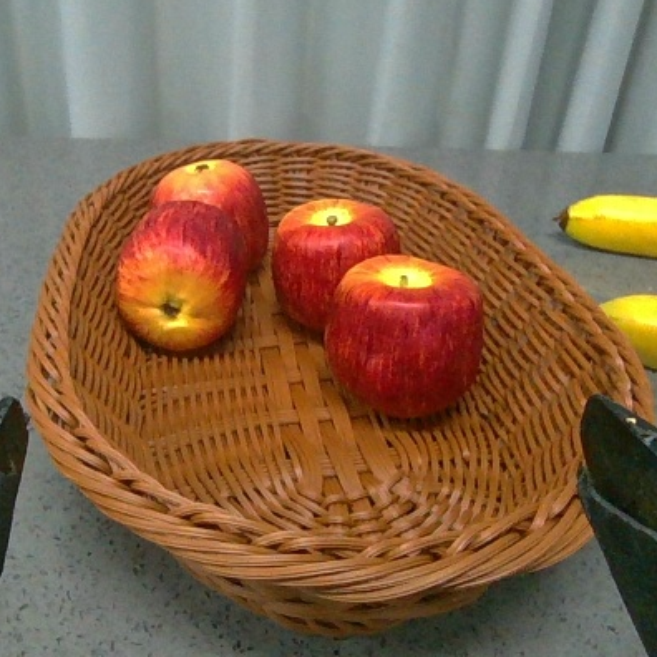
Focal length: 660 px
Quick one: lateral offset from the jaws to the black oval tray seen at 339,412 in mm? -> No black oval tray in view, so I can't say.
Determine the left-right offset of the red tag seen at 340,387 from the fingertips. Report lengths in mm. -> I can't see the red tag here.
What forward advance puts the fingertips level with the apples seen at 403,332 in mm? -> 144 millimetres.
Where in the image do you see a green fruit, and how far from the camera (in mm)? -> I can't see the green fruit here.
